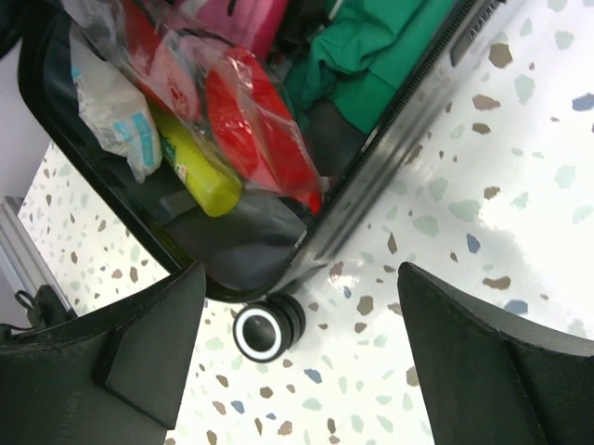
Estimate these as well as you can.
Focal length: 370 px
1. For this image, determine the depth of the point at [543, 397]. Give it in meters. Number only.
0.059
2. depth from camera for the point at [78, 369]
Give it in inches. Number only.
2.6
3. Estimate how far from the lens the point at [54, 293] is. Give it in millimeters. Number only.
553
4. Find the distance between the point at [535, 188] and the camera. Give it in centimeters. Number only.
27.2
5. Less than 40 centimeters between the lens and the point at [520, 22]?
yes
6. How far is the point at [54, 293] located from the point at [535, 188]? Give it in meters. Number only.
0.637
